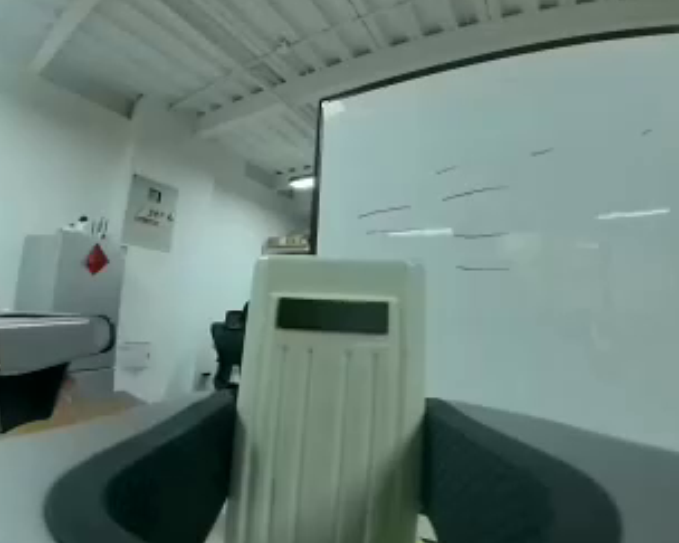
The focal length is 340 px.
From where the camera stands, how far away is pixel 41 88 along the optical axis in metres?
1.79

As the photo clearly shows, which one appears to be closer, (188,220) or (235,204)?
(188,220)

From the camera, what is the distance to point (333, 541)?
0.265ft

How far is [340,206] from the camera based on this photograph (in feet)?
2.35

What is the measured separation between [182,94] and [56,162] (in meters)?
1.14

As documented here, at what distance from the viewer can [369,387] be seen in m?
0.09

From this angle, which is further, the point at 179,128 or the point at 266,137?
the point at 266,137

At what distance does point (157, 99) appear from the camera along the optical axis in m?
2.50

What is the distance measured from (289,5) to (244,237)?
2.33m

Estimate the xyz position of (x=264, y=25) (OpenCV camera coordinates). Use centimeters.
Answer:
(-46.9, -150.8, 173.8)

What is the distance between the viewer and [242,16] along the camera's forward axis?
1.66 metres

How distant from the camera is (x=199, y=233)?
9.770 feet

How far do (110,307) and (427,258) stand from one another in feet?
7.08

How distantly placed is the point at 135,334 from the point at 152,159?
1444 mm

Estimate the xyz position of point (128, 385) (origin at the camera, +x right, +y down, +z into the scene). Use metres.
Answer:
(-1.653, 0.929, 2.384)

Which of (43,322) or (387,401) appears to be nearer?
(387,401)

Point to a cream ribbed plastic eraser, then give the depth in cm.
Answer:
(327, 403), 8.7 cm

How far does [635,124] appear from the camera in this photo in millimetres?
438
